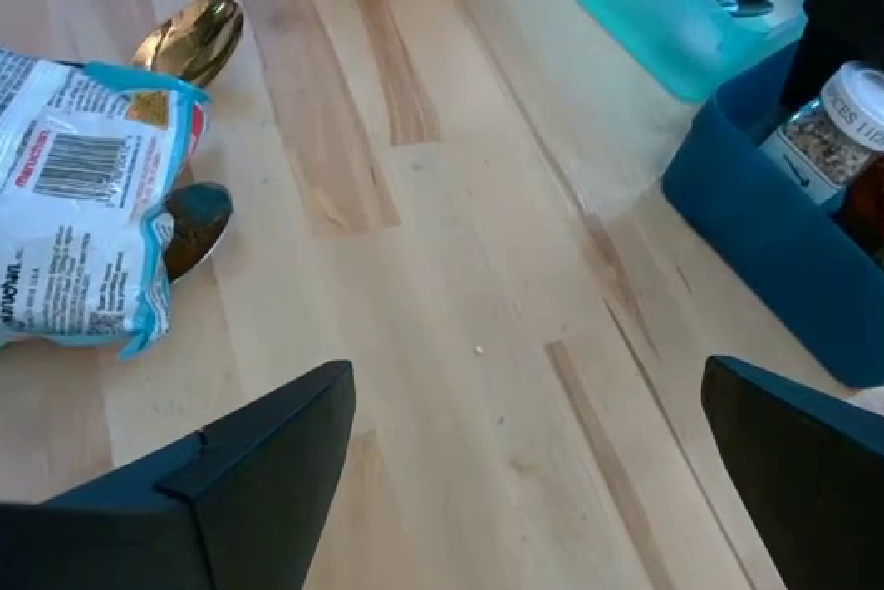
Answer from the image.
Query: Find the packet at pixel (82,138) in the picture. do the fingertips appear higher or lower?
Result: lower
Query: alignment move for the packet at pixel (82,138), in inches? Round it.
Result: left by 6 / up by 2
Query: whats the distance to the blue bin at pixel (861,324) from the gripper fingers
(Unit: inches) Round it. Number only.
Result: 9
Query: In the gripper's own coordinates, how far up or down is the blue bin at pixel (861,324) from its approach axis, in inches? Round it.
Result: down by 2
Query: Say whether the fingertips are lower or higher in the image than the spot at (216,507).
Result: higher
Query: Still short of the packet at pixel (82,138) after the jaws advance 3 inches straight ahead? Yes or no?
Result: yes
